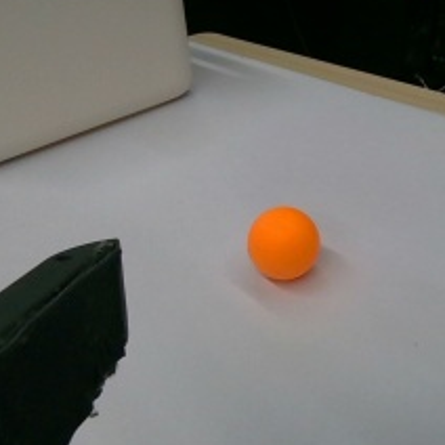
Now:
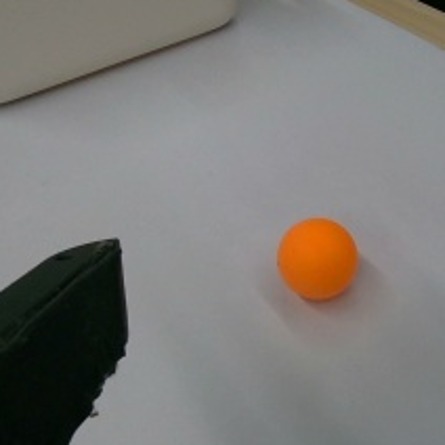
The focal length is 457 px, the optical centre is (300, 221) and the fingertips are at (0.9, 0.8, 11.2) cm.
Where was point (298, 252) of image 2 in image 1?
[267, 235]
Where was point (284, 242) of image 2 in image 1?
[253, 230]
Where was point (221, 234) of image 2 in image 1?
[194, 245]
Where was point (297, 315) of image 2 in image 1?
[271, 299]
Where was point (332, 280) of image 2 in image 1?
[300, 259]
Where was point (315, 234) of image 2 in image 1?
[282, 218]
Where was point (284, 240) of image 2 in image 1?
[253, 228]
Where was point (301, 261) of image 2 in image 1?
[270, 243]
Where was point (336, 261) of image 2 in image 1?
[302, 241]
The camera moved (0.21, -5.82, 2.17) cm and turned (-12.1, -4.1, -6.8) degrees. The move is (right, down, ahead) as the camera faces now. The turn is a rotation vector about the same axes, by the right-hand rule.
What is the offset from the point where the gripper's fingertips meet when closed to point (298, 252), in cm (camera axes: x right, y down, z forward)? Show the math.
Same point in image 1: (267, 235)
Lens distortion: small
Corrected for the turn = (267, 235) rotated by (12.1, 4.1, 6.8) degrees = (304, 136)
Parallax in y = 136 - 252 = -116 px
Pixels from centre = 136 - 221 = -85 px
Depth = (focal length × move down - pixels from centre × move ahead) / parallax = (457 × (-5.82) - (-85) × 2.17) / (-116) = (-2659.74 - (-184.45)) / (-116) = -2475.29 / (-116) = 21.3 cm
Right of the camera = (x - centre x) × depth / focal length = (298 - 300) × 21.3 / 457 = -0.1 cm
Down from the camera = (y - centre y) × depth / focal length = (252 - 221) × 21.3 / 457 = 1.4 cm
Offset = (right, down, depth) - fingertips = (-0.1, 1.4, 21.3) - (0.9, 0.8, 11.2) = (-1.0, 0.6, 10.1) cm
Would closing now pinch that exact spot? no
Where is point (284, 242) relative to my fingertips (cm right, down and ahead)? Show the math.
Same point in image 1: (253, 230)
Lens distortion: small
Corrected for the turn = (253, 230) rotated by (12.1, 4.1, 6.8) degrees = (290, 129)
Parallax in y = 129 - 242 = -113 px
Pixels from centre = 129 - 221 = -92 px
Depth = (focal length × move down - pixels from centre × move ahead) / parallax = (457 × (-5.82) - (-92) × 2.17) / (-113) = (-2659.74 - (-199.64)) / (-113) = -2460.1 / (-113) = 21.8 cm
Right of the camera = (x - centre x) × depth / focal length = (284 - 300) × 21.8 / 457 = -0.8 cm
Down from the camera = (y - centre y) × depth / focal length = (242 - 221) × 21.8 / 457 = 1.0 cm
Offset = (right, down, depth) - fingertips = (-0.8, 1.0, 21.8) - (0.9, 0.8, 11.2) = (-1.7, 0.2, 10.6) cm
Would closing now pinch that exact spot? no
